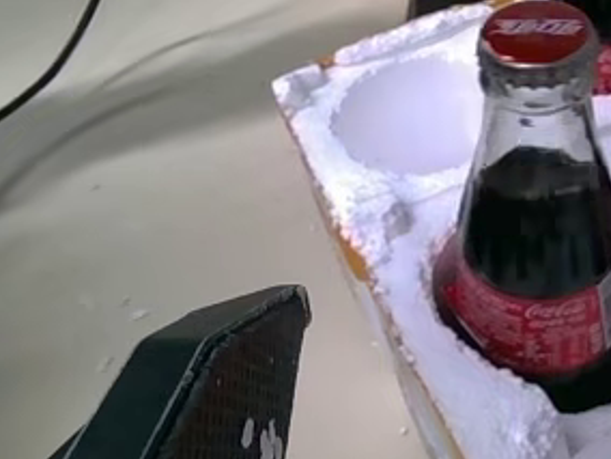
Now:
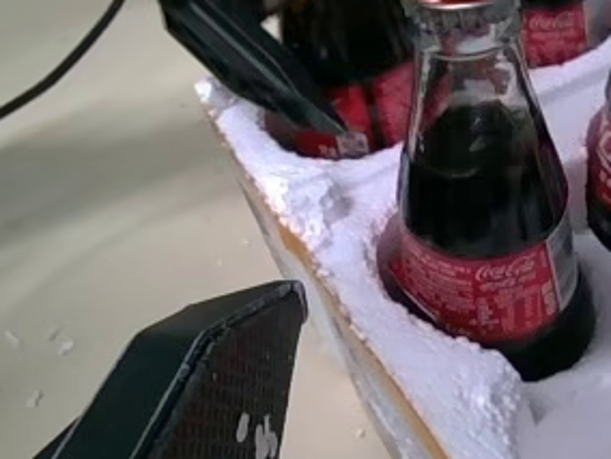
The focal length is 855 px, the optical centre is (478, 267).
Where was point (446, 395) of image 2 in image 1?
[485, 427]
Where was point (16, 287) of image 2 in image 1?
[92, 253]
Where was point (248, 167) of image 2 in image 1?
[317, 173]
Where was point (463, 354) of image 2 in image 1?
[506, 388]
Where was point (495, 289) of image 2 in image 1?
[544, 327]
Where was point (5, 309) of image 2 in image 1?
[81, 273]
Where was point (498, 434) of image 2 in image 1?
out of view
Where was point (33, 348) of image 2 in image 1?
[104, 314]
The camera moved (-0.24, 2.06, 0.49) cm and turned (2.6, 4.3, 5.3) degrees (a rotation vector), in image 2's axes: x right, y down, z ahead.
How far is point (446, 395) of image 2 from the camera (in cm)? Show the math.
Match in image 1: (485, 427)
Lens distortion: small
With the camera's turn undone = (485, 427) rotated by (-2.6, -4.3, -5.3) degrees = (437, 469)
Shift in y = 469 - 395 = 74 px
Pixels from centre = 469 - 267 = 202 px
Depth = (focal length · move down - pixels from centre · move ahead) / shift = (855 · 2.06 - 202 · 0.49) / 74 = (1761.3 - 98.98) / 74 = 1662.32 / 74 = 22.5 cm
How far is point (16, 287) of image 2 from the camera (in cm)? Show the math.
Match in image 1: (92, 253)
Lens distortion: too large to triangulate
Estimated depth ≈ 38.5 cm
